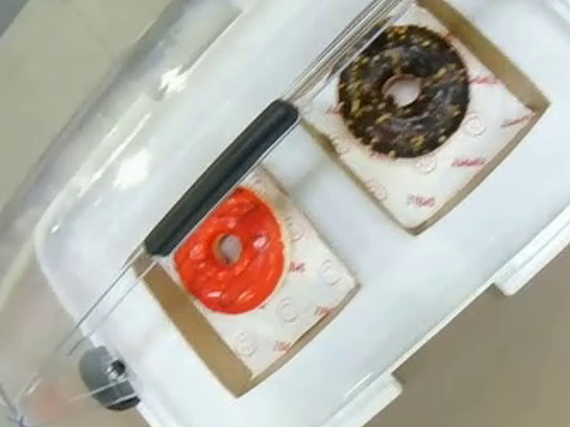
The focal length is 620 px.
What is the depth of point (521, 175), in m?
0.425
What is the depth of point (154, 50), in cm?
30.3
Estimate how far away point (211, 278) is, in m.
0.442
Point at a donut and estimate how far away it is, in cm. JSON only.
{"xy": [411, 55], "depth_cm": 41.4}
